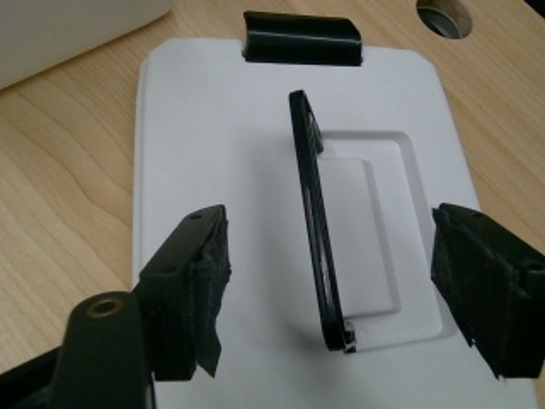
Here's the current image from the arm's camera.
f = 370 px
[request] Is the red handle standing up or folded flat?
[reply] It's standing up, but it's black.
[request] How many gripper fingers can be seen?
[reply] There are two gripper fingers in view.
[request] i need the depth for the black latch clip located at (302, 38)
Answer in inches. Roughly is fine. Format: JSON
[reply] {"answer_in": 8}
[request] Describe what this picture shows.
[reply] Two dark gripper fingers are on either side of a raised black handle on a white plastic lid, which is on a light wood-grain surface.
